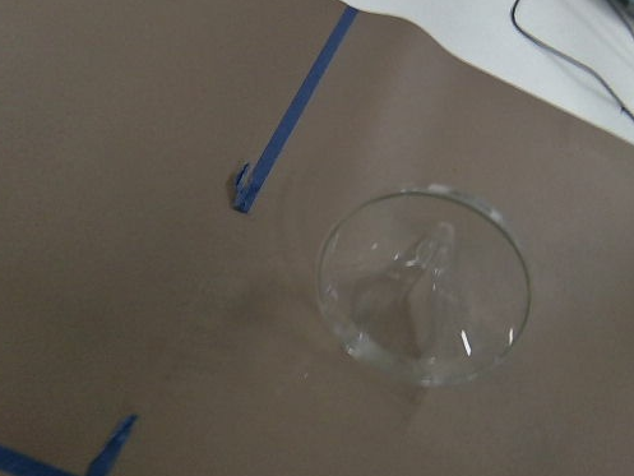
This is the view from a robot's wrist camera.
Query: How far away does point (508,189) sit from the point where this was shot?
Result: The camera is 40.5 cm from point (508,189).
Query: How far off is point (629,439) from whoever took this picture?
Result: 33.8 cm or so.
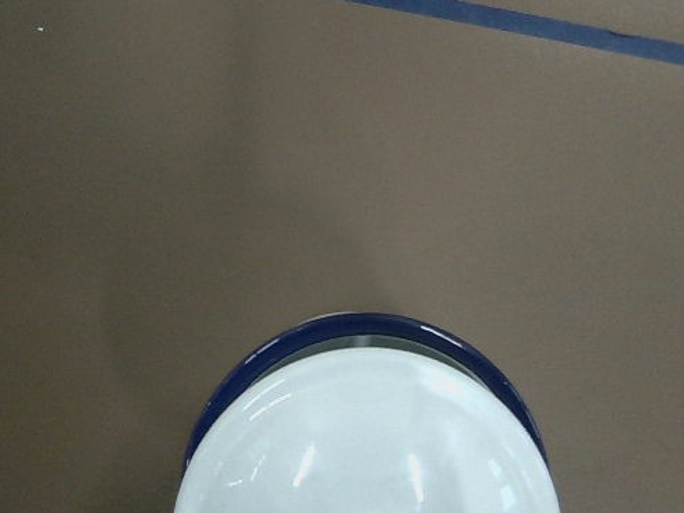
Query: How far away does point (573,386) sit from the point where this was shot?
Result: The camera is 30.0 cm from point (573,386).
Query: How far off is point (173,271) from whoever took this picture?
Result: 29.3 cm or so.
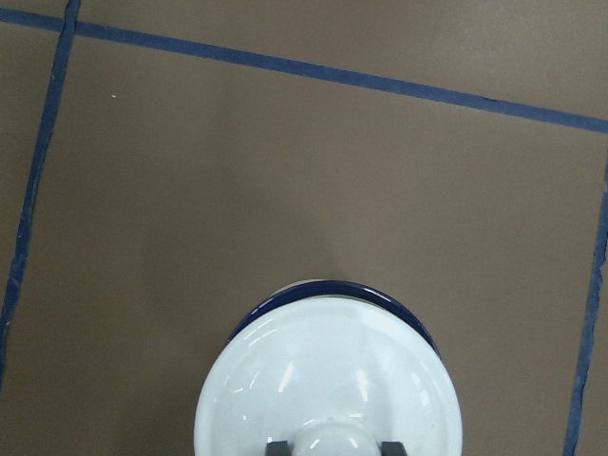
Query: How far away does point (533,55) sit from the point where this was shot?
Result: The camera is 32.2 cm from point (533,55).
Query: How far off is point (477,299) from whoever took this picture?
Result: 31.5 cm or so.
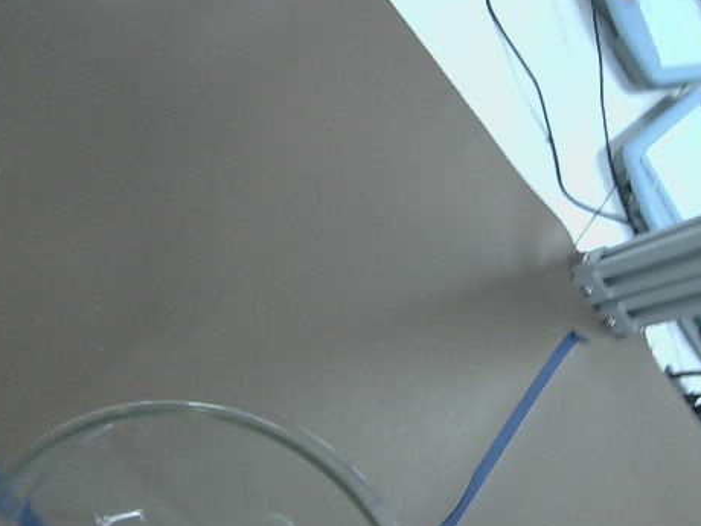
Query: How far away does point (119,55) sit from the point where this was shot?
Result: The camera is 41.1 cm from point (119,55).
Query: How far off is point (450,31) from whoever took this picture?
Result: 71.7 cm or so.
